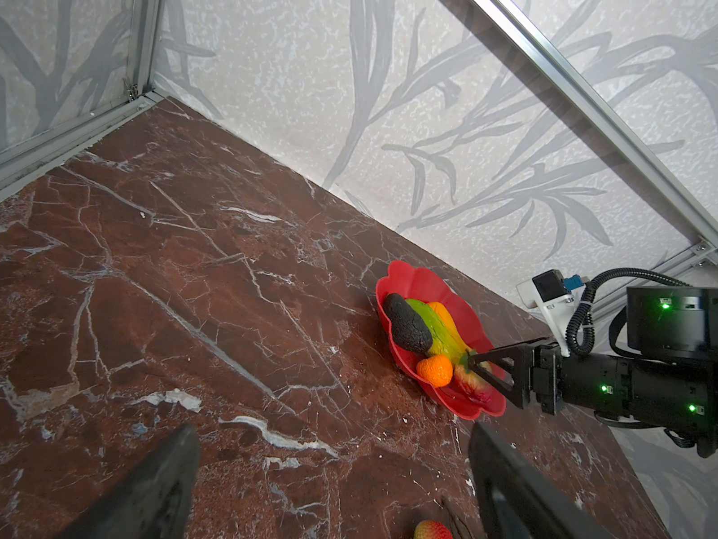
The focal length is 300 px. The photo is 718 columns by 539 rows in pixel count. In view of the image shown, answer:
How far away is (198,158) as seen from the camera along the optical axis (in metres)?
0.461

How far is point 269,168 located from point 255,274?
0.258 meters

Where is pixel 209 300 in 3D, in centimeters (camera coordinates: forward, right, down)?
(32.8, -17.0, 3.3)

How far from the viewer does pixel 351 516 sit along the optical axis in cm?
28.6

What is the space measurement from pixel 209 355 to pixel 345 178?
0.479m

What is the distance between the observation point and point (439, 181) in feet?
2.241

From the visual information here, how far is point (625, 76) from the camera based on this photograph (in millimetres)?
567

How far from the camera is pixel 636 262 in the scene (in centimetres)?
82.9

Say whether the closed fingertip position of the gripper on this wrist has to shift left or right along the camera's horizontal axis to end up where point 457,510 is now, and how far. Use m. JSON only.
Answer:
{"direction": "right", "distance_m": 0.121}

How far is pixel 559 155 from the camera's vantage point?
0.654m

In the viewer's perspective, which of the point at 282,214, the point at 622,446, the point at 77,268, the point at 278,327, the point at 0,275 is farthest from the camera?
the point at 622,446

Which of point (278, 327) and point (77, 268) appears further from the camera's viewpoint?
point (278, 327)

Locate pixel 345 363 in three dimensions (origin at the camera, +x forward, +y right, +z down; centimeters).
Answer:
(39.1, -1.9, 11.4)

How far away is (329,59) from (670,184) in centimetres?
71.1

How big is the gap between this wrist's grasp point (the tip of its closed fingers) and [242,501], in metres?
0.212

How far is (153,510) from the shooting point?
6.9cm

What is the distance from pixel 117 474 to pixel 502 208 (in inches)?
30.43

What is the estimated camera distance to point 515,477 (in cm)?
7.4

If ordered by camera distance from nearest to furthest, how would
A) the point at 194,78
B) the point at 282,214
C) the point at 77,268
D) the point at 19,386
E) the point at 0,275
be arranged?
the point at 19,386
the point at 0,275
the point at 77,268
the point at 282,214
the point at 194,78

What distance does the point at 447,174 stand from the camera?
0.672 meters

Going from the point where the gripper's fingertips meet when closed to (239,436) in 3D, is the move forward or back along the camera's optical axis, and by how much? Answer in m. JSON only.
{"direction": "forward", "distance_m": 0.173}

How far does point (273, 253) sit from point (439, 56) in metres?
0.429

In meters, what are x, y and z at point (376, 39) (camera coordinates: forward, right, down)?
(0.518, 0.028, -0.366)

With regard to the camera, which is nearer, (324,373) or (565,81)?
(324,373)

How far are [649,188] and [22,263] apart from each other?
1037mm

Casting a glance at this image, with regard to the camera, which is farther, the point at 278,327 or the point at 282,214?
the point at 282,214

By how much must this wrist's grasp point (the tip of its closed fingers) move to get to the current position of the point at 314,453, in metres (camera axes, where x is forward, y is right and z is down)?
(0.205, -0.036, 0.121)
